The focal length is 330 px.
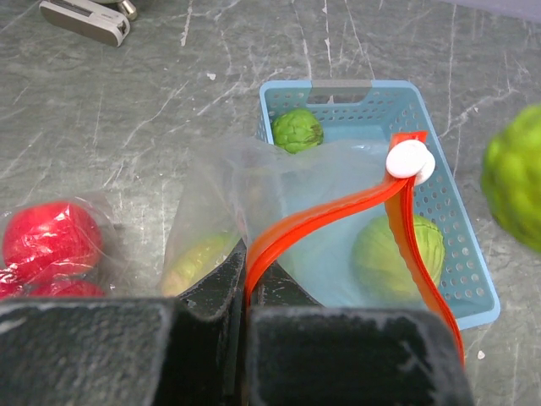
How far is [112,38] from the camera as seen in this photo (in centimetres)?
43.4

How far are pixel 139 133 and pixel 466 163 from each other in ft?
1.555

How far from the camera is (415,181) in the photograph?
12.8cm

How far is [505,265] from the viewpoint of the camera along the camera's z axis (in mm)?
452

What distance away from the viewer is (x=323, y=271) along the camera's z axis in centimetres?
39.1

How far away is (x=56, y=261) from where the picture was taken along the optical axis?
0.914 feet

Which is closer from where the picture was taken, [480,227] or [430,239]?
[430,239]

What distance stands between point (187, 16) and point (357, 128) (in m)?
0.306

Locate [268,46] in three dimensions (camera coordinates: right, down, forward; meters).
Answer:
(-0.002, -0.243, 0.505)

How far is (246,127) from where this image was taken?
17.54 inches

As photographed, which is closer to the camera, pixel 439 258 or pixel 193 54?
pixel 439 258

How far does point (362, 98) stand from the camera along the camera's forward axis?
1.457 ft

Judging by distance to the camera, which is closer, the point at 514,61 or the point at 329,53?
the point at 329,53

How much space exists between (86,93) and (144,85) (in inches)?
2.80

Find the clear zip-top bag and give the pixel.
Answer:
(254,181)

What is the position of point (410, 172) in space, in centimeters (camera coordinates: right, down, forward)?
(5.2, -1.2, 12.3)

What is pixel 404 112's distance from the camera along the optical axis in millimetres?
440

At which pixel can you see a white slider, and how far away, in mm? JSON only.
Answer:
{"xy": [410, 161], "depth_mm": 121}

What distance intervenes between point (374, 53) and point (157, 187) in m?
0.414
